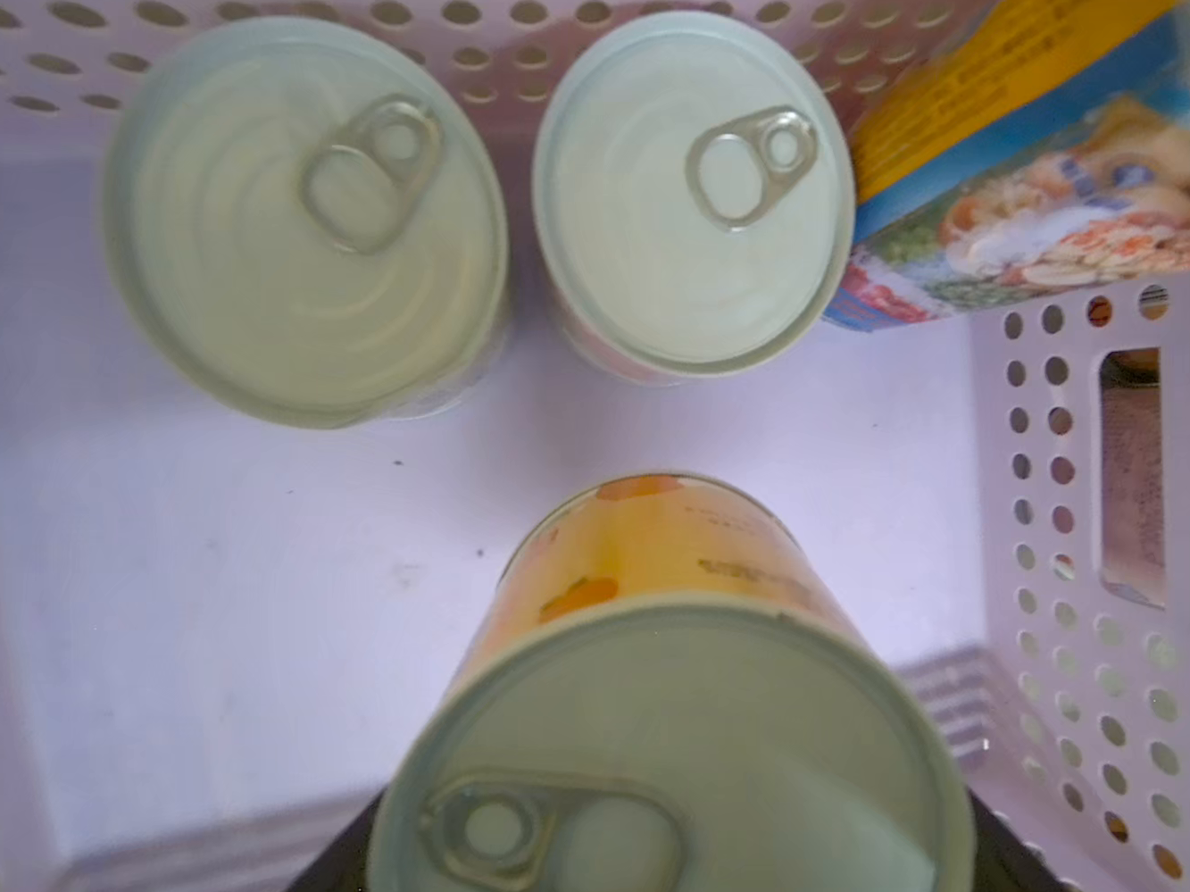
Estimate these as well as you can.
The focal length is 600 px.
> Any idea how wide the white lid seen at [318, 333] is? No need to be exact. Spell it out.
seven centimetres
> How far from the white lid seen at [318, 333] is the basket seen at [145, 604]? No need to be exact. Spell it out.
eleven centimetres
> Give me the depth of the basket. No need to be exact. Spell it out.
eighteen centimetres
